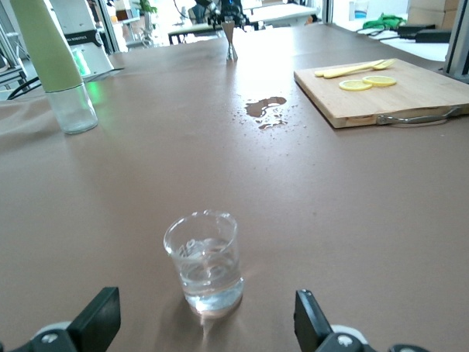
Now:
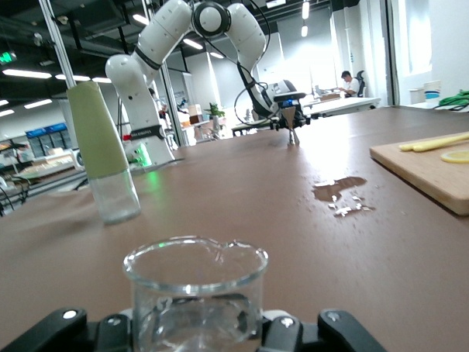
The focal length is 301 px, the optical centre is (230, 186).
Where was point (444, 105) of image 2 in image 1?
[365, 29]
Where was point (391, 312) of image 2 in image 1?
[281, 182]
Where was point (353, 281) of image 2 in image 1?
[264, 168]
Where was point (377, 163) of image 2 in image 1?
[297, 86]
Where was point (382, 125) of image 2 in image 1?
[310, 46]
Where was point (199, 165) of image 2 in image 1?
[142, 77]
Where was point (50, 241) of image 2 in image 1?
[16, 150]
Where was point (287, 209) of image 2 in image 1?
[225, 122]
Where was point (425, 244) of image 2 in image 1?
[310, 146]
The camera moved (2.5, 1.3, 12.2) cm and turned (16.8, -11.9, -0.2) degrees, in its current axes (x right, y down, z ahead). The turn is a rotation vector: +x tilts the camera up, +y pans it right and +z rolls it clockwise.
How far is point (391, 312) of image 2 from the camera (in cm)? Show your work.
Same point in image 1: (281, 182)
Lens distortion: small
Corrected for the turn = (281, 182) rotated by (-16.8, 11.9, 0.2) degrees = (353, 276)
Parallax in x = 353 - 391 = -38 px
Pixels from centre = 353 - 230 = 123 px
Depth = (focal length * move right - pixels from centre * move ahead) / parallax = (301 * 2.5 - 123 * 12.2) / (-38) = (752.5 - 1500.6) / (-38) = -748.1 / (-38) = 19.7 cm
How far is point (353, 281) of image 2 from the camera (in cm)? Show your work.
Same point in image 1: (264, 168)
Lens distortion: small
Corrected for the turn = (264, 168) rotated by (-16.8, 11.9, 0.2) degrees = (332, 259)
Parallax in y = 259 - 281 = -22 px
Pixels from centre = 259 - 186 = 73 px
Depth = (focal length * move down - pixels from centre * move ahead) / parallax = (301 * 1.3 - 73 * 12.2) / (-22) = (391.3 - 890.6) / (-22) = -499.3 / (-22) = 22.7 cm
